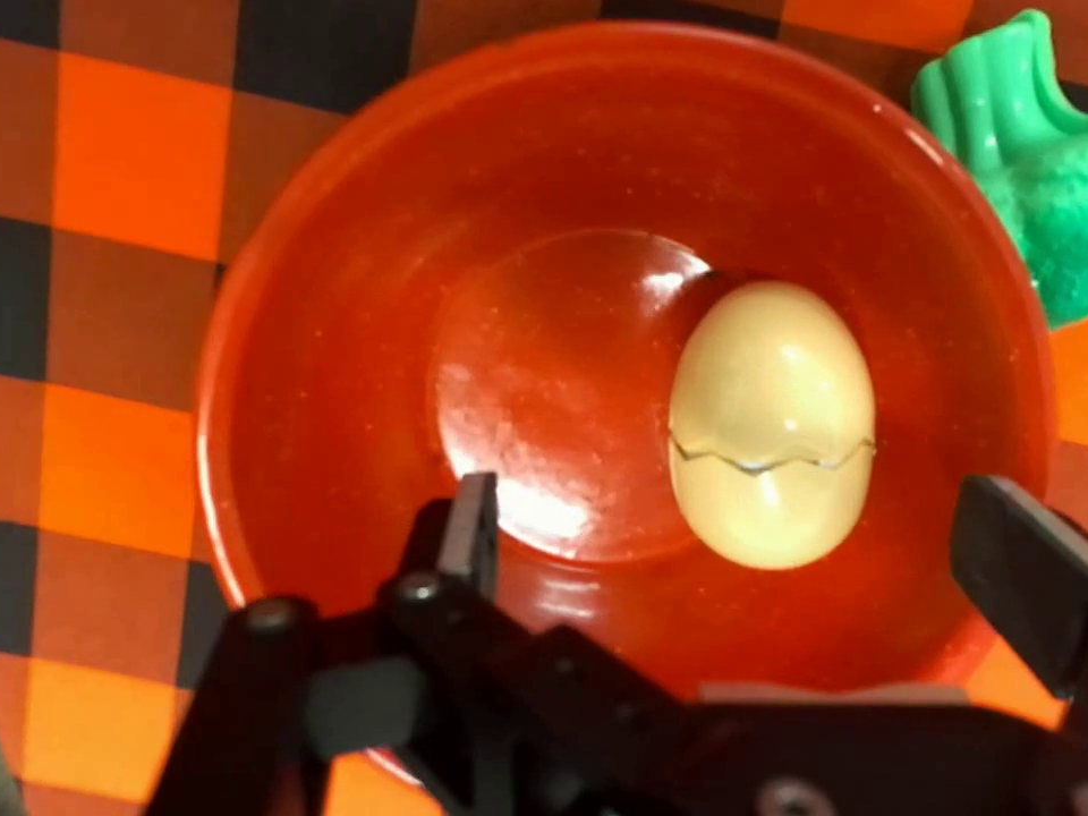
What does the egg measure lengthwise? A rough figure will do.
6cm
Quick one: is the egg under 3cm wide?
no
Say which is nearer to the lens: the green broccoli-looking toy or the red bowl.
the green broccoli-looking toy
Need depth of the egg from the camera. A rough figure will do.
17cm
